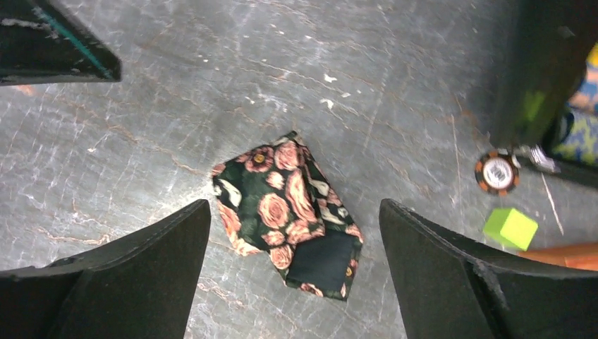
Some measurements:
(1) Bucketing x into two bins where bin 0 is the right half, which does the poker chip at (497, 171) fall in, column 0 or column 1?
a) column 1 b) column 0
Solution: b) column 0
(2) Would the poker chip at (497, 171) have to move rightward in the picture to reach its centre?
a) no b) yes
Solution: a) no
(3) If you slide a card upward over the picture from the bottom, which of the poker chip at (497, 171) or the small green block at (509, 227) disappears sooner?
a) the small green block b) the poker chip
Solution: a) the small green block
